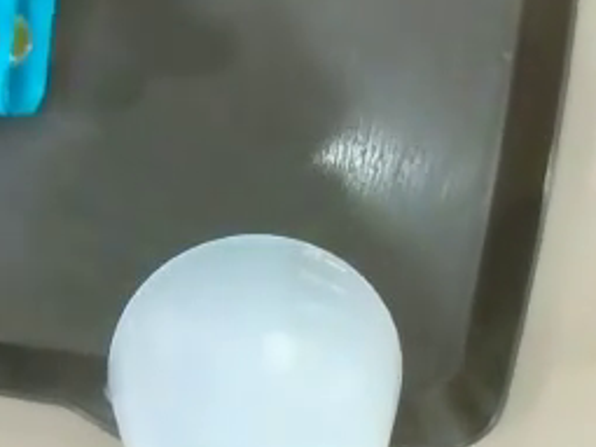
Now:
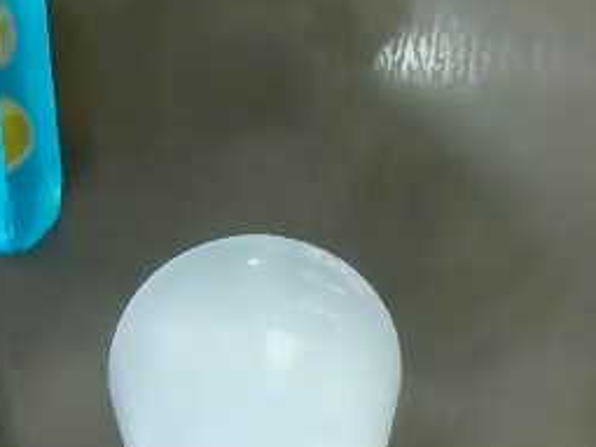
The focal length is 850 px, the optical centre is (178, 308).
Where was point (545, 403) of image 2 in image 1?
[403, 335]
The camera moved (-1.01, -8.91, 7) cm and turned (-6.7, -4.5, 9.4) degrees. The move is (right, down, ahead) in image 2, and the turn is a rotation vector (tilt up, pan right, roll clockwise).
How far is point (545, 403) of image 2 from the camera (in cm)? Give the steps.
In image 1: (403, 335)
Lens distortion: too large to triangulate
Estimated depth: about 30.8 cm
